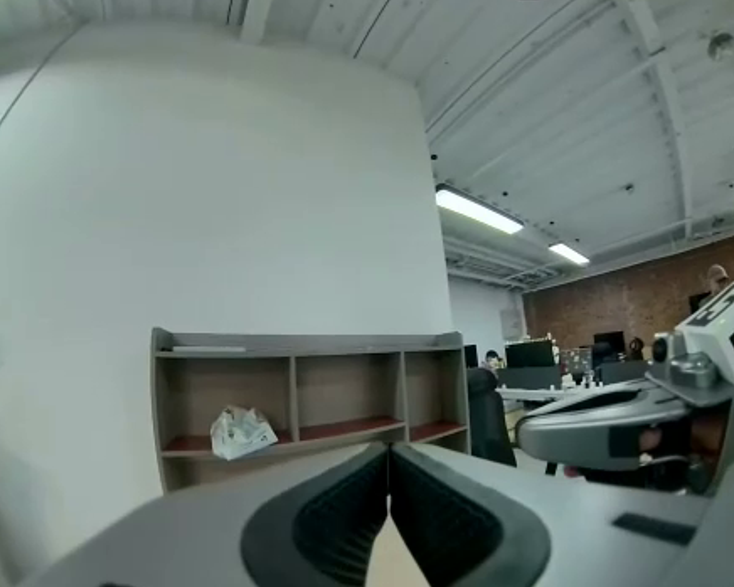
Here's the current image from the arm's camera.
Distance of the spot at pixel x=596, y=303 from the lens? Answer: 361 centimeters.
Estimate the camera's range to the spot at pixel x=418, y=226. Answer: 105 centimeters.
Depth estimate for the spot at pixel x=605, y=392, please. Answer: 13 centimeters.
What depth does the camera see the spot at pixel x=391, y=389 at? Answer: 74 centimeters.
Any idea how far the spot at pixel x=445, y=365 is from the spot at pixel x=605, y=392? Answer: 77 centimeters.
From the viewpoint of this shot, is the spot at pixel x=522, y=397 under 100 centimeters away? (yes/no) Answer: No.
